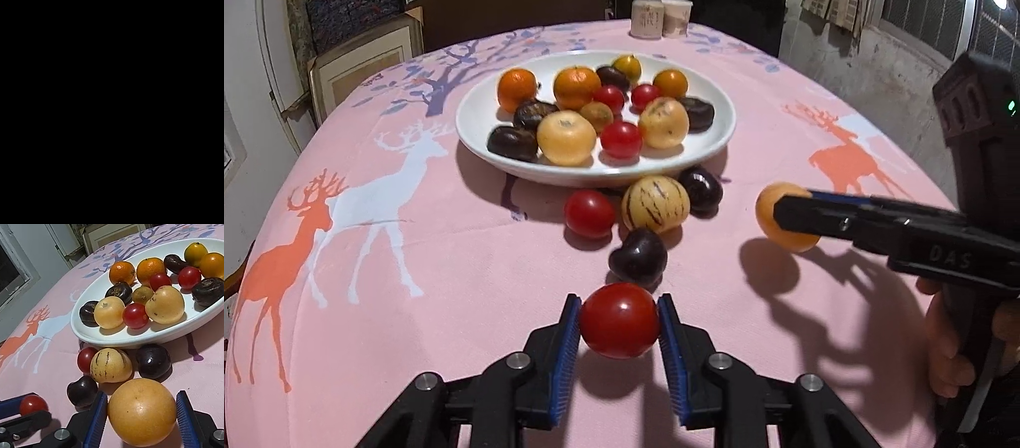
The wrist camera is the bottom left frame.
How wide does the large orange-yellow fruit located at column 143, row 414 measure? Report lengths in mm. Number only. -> 41
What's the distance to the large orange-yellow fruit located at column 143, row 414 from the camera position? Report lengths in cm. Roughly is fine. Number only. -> 11
